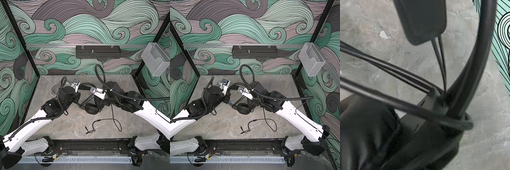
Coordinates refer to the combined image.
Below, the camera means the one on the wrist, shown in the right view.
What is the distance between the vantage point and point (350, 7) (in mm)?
420

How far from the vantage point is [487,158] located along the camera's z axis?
62.5 centimetres

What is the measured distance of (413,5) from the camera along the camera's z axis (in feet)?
0.268

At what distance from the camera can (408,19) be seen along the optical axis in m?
0.083

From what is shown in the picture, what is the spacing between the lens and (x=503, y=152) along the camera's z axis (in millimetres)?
668

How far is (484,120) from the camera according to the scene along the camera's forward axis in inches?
24.85

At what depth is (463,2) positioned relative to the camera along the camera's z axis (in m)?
0.612

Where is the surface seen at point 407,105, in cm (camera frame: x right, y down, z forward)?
(-0.7, 0.8, 10.1)

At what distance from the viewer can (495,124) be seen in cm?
65.4

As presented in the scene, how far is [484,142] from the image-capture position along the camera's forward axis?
24.51 inches
